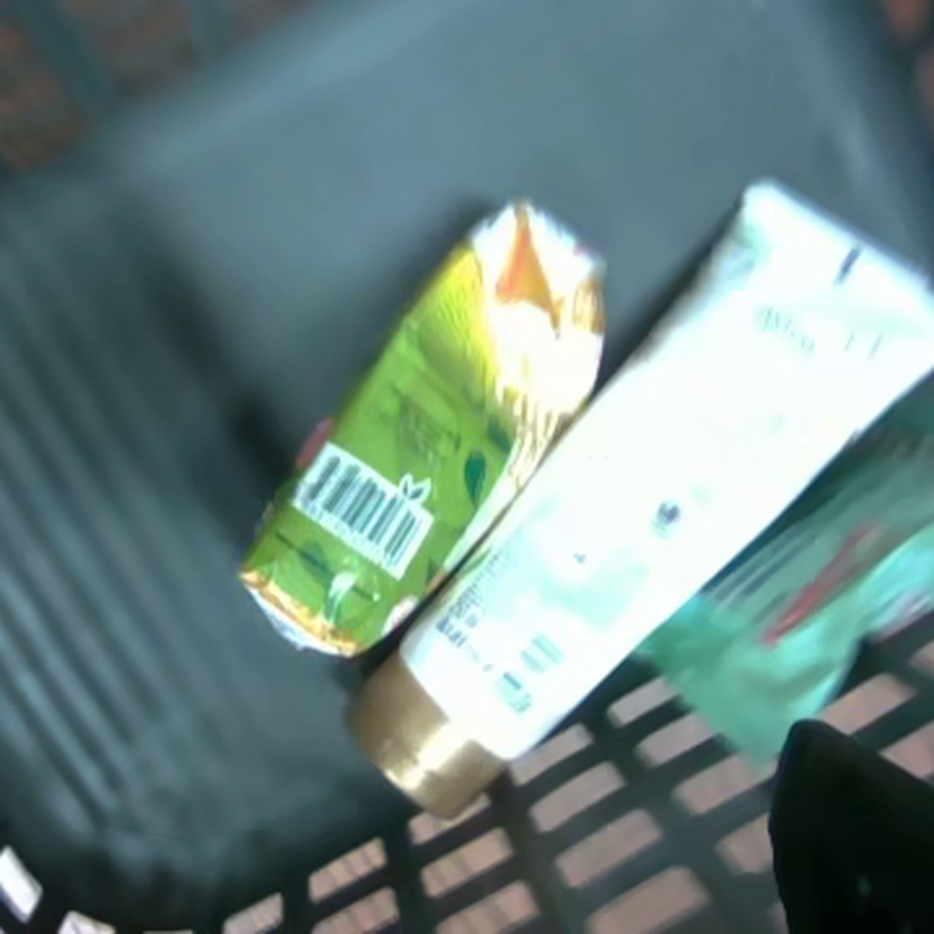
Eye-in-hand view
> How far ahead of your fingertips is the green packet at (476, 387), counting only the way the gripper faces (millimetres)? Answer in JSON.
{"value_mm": 153}
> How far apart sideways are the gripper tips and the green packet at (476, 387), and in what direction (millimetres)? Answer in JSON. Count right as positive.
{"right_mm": 33}
